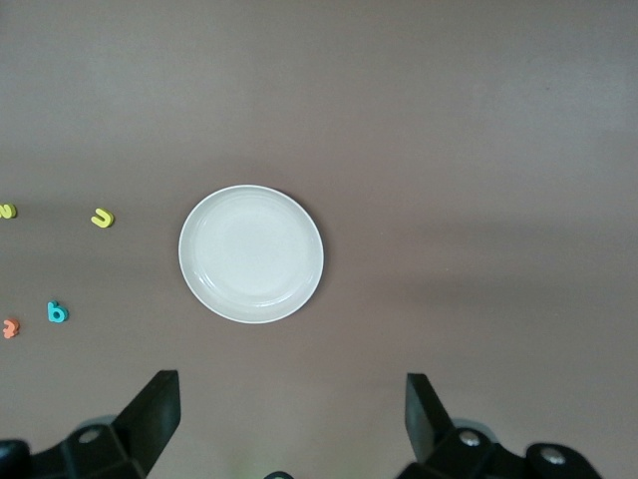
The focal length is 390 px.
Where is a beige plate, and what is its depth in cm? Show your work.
Position in the image: (251, 253)
Endpoints: (178, 254), (323, 254)
Span in the image = 323 - 178 = 145 px
True span ≈ 20.0 cm
Distance from the camera = focal length · true span / span in the image = 390 · 20.0 / 145 = 53.8 cm
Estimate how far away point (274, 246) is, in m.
0.546
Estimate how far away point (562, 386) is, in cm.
59.1
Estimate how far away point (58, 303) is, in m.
0.584
